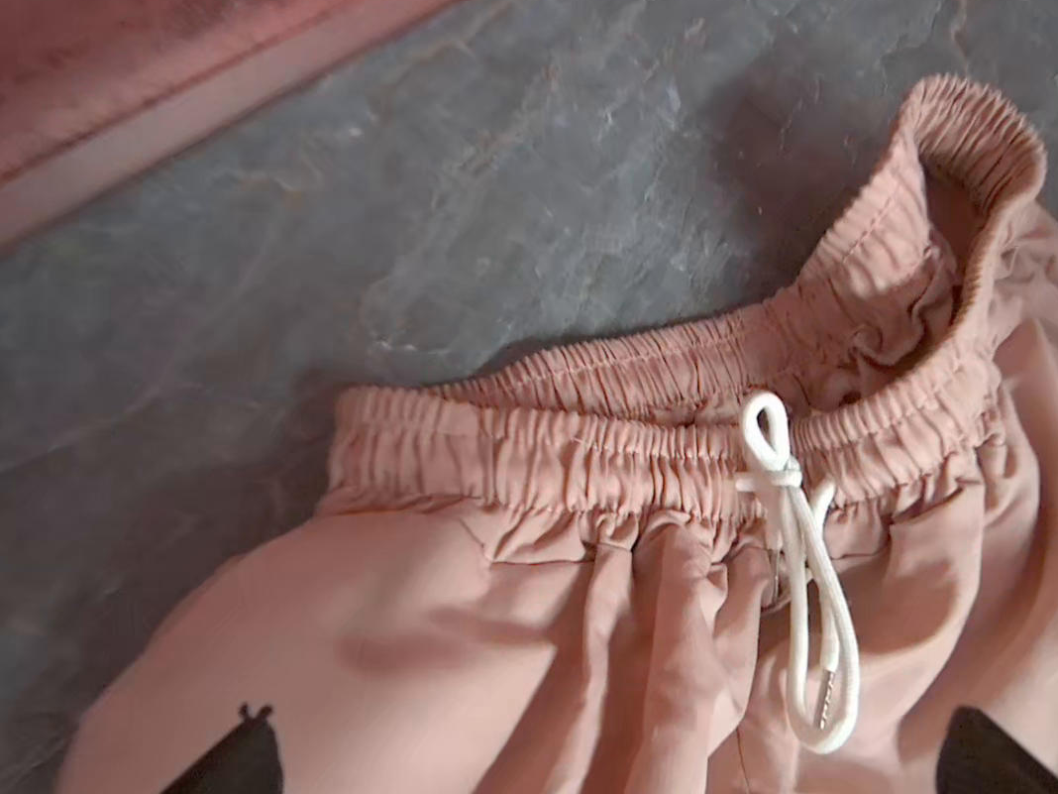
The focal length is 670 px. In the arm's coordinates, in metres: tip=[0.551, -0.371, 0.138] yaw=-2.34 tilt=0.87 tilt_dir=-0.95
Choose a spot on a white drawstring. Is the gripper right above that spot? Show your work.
White drawstring: at (799, 603)
Spot straight below the gripper: (536, 712)
Error right in the picture ≈ 0.081 m
Error up in the picture ≈ 0.026 m
Picture right, in the arm's axes = (cos(yaw), sin(yaw)) = (cos(-2.34), sin(-2.34)) = (-0.696, -0.718)
Picture up, in the arm's axes = (-sin(yaw), cos(yaw)) = (0.718, -0.696)
Move = error right × picture right + error up × picture up = 0.081 × (-0.696, -0.718) + 0.026 × (0.718, -0.696) = (-0.038, -0.076) m
Goal = tip + move = (0.551, -0.371) + (-0.038, -0.076) = (0.513, -0.447) m
Distance to move = √((-0.038)² + (-0.076)²) = 0.085 m
Lined up (within 0.02 m)? 0.085 ≥ 0.02, so no
